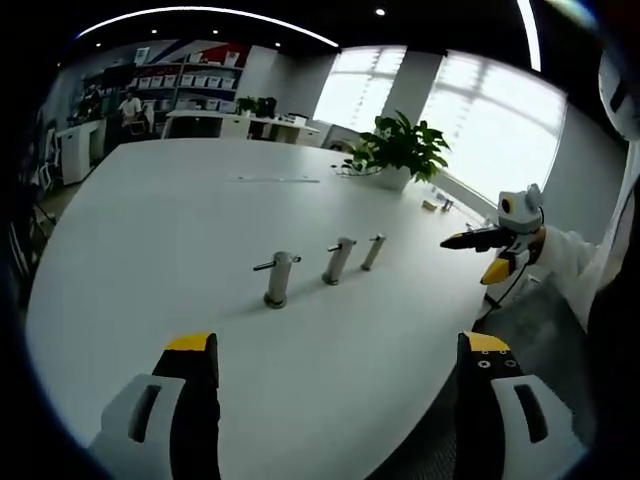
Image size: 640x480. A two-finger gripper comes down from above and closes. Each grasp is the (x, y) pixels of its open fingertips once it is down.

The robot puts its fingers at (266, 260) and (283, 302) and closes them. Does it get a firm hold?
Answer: Yes

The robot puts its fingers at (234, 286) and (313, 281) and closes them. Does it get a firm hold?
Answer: Yes

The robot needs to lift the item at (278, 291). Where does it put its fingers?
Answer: [[250, 271], [302, 288]]

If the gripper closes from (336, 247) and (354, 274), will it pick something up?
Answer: Yes

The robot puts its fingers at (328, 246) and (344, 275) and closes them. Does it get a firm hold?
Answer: Yes

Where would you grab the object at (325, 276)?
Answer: [[317, 255], [356, 261]]

